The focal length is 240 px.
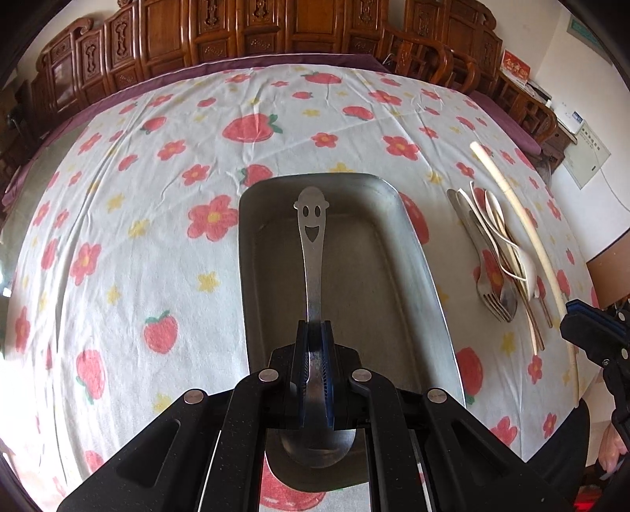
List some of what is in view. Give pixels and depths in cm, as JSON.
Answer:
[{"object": "steel spoon", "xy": [311, 244], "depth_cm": 13.5}, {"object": "strawberry tablecloth", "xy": [158, 197], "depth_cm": 22.3}, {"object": "grey metal tray", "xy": [414, 252], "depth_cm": 16.4}, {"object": "steel fork", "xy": [486, 284], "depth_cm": 21.0}]

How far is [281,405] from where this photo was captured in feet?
0.230

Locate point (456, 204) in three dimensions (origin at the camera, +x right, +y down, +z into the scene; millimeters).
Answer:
(176, -78, 255)

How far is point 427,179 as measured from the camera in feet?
0.883

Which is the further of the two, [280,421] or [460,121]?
[460,121]

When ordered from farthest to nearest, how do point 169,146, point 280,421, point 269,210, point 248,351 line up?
1. point 169,146
2. point 269,210
3. point 248,351
4. point 280,421

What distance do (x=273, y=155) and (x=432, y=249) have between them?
0.205m

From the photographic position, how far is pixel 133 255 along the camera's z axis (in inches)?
7.54

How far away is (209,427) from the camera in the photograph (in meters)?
0.059

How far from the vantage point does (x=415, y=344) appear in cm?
17.4

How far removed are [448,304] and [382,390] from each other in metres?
0.165

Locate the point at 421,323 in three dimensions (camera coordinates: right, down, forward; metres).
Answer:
(0.079, 0.041, 0.164)

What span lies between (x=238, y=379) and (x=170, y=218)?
16.9 cm

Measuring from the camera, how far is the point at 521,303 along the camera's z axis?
0.677 ft

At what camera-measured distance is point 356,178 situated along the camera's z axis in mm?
183

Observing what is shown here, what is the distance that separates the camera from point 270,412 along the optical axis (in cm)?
6.7

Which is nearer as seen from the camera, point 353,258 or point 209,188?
point 353,258

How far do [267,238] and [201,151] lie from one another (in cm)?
16.8
